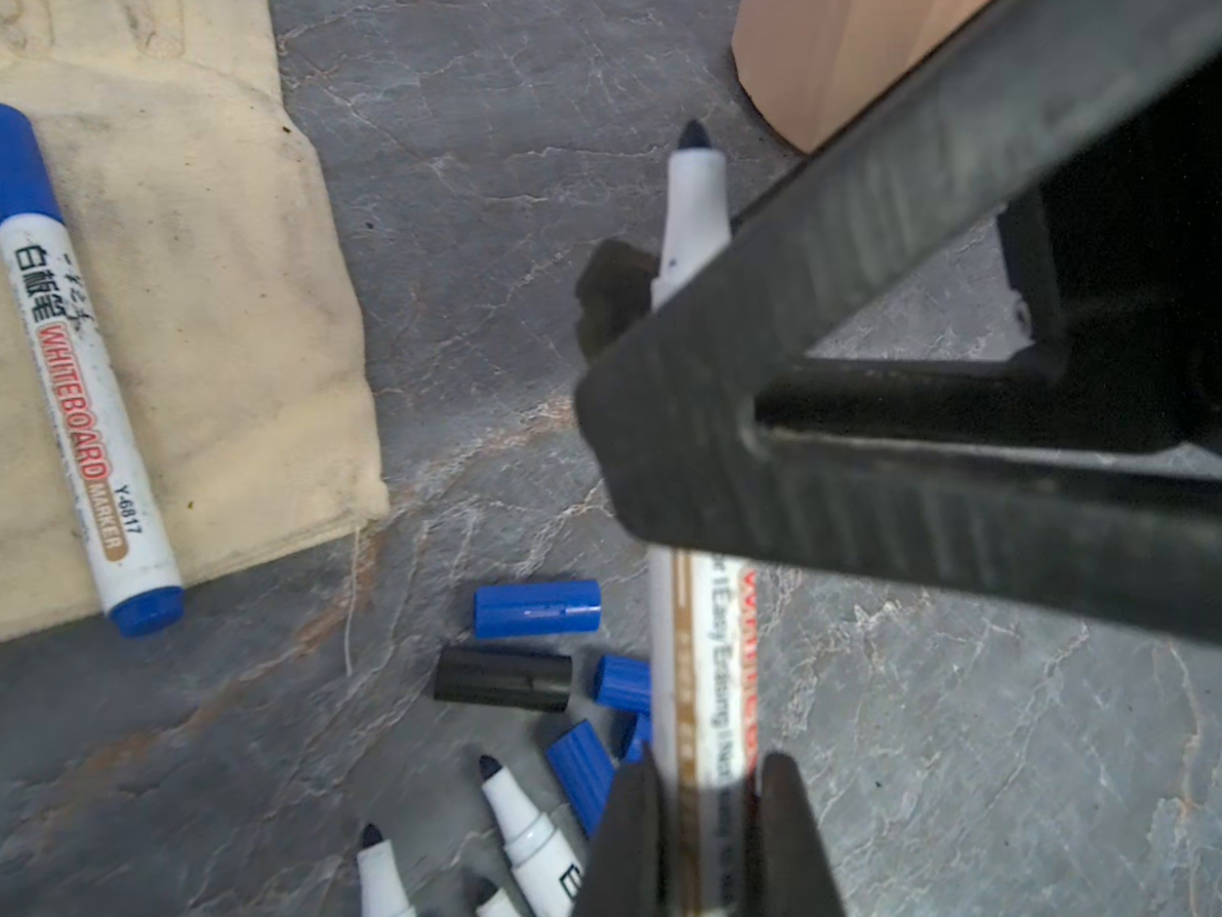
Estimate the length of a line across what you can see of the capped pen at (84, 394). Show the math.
Physical span ≈ 13.8 cm
Opposite edges: (1, 105), (152, 631)
Span in the image = sqrt((152 - 1)^2 + (631 - 105)^2) = 547 px
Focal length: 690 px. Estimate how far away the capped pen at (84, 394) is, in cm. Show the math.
Distance = focal length * physical span / span in the image = 690 * 13.8 / 547 = 17.4 cm
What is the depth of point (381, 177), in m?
0.243
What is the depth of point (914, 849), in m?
0.215
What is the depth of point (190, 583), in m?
0.166
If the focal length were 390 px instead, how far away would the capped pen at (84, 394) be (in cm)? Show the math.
Distance = focal length * physical span / span in the image = 390 * 13.8 / 547 = 9.8 cm
